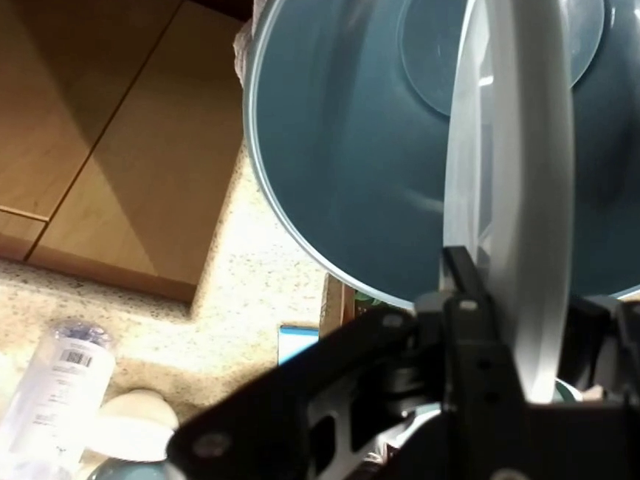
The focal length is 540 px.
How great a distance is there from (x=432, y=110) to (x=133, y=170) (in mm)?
509

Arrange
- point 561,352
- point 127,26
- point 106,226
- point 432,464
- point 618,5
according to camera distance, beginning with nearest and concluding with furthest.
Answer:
point 432,464
point 561,352
point 618,5
point 106,226
point 127,26

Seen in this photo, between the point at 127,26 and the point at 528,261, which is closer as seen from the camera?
the point at 528,261

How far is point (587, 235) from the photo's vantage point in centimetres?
37.0

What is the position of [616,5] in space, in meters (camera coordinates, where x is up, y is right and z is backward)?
(0.149, 0.187, -0.323)

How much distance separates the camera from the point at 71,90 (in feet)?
2.750

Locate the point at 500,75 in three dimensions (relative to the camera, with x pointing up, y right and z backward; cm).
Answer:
(3.8, 4.2, -12.2)

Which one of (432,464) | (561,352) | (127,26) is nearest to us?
(432,464)

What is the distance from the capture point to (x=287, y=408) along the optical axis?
0.312ft

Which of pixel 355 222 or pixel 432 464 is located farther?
pixel 355 222

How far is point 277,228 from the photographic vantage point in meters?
0.503

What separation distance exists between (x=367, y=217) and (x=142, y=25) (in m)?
0.812

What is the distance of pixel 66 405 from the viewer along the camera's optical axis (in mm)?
569

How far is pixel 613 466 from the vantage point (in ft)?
0.256

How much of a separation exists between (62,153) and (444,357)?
75.1 cm

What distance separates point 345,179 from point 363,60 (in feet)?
0.252

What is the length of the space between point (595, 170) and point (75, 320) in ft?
1.813

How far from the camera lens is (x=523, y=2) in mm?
120

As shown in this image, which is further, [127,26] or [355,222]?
[127,26]

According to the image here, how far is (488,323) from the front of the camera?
118mm

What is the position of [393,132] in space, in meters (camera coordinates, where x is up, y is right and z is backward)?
(0.077, 0.053, -0.384)

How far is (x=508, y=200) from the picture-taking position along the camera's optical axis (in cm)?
11.8

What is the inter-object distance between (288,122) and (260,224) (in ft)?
0.685
